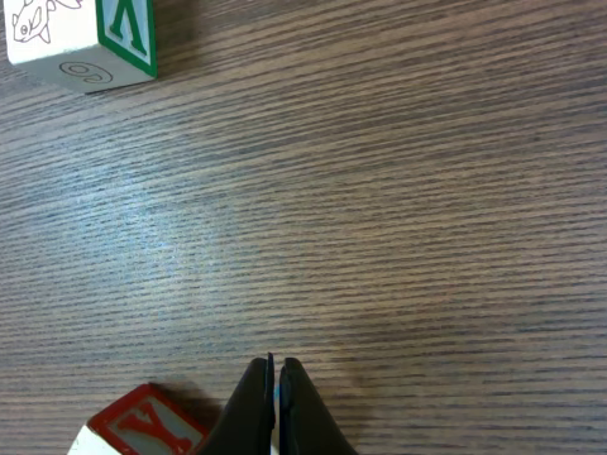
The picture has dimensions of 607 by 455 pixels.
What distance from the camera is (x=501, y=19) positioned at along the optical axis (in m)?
0.11

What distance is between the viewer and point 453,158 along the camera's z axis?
11.6 cm

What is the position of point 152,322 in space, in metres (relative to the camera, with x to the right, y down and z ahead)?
(-0.051, 0.032, 0.135)

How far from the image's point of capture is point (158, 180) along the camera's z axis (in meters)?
0.13

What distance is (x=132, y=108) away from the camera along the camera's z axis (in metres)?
0.14

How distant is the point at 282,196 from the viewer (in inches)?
4.94

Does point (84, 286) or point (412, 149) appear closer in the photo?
point (412, 149)

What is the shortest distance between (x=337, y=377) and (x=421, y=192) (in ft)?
0.20

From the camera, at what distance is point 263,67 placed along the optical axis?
0.13m

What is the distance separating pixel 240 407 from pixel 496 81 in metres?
0.10

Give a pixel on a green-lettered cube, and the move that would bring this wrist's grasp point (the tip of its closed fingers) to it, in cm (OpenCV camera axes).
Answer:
(82, 46), offset (-5.2, -8.3, 1.0)

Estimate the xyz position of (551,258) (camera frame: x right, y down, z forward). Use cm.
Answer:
(6.5, 0.8, 11.2)

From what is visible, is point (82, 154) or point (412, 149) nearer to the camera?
point (412, 149)

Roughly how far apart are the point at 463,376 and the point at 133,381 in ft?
0.34

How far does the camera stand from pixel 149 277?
134mm

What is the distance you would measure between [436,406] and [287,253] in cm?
6.1

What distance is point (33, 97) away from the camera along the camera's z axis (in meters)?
0.14
